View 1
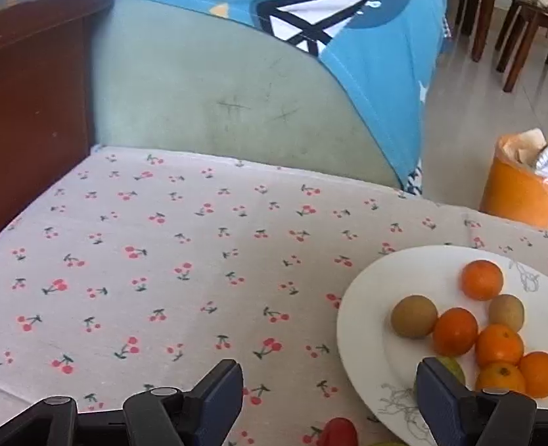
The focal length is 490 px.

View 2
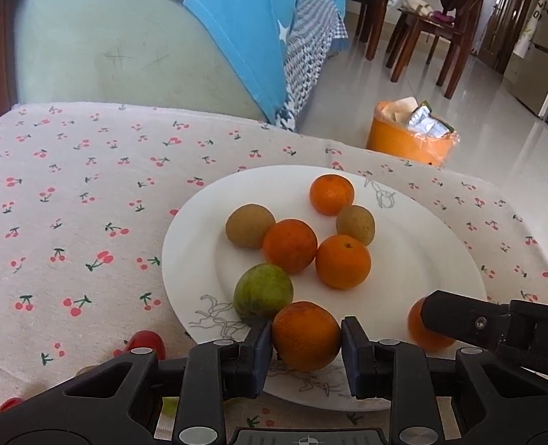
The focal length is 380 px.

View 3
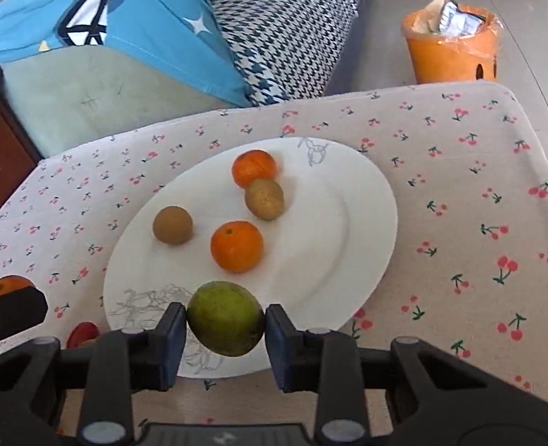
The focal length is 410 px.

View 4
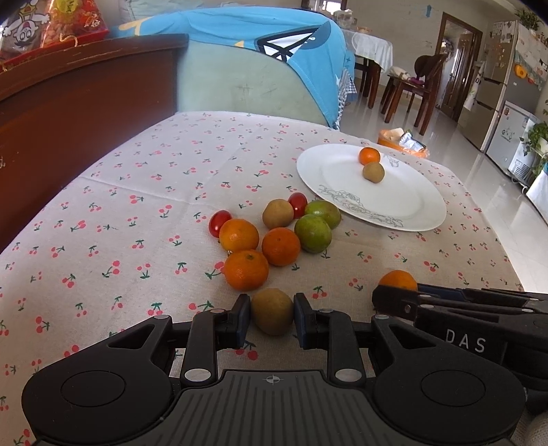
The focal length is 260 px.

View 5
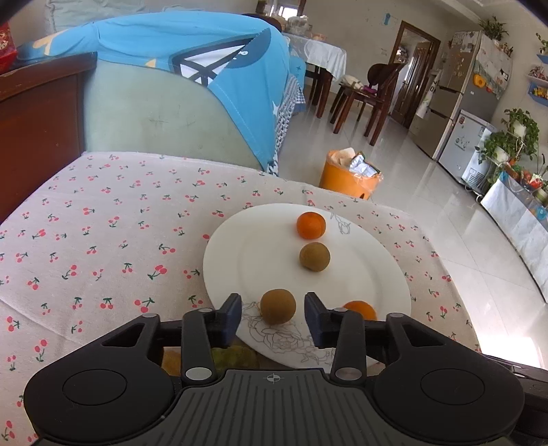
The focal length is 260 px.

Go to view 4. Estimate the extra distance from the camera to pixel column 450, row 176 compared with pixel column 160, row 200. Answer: 16.2 cm
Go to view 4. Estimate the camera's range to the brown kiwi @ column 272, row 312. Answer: 13.5 cm
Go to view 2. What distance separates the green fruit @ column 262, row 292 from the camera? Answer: 17.7 cm
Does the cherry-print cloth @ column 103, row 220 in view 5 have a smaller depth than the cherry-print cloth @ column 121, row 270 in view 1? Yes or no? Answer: yes
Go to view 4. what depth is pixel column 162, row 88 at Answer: 40.8 cm
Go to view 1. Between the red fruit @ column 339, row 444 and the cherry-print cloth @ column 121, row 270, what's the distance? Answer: 19.3 cm
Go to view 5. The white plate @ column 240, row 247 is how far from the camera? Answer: 24.3 cm
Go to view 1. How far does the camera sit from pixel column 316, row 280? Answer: 35.0 cm
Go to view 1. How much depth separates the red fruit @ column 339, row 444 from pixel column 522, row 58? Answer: 162.3 cm
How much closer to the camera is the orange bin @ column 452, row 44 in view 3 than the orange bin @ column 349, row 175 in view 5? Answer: 12.2 cm
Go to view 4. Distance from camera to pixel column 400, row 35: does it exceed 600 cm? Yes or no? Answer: no
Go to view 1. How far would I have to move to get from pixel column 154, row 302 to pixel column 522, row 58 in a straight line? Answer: 206.0 cm
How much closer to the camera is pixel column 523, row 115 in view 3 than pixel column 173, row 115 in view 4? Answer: 17.6 cm
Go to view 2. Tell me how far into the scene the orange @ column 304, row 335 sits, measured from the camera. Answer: 13.4 cm
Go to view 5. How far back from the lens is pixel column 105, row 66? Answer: 25.6 cm
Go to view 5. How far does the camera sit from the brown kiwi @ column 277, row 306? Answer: 17.9 cm
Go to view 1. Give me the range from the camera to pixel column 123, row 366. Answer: 26.9 cm
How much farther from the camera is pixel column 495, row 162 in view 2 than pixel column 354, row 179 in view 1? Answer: 93.2 cm
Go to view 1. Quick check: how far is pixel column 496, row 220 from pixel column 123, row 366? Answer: 35.1 cm
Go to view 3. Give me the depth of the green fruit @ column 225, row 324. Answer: 13.4 cm
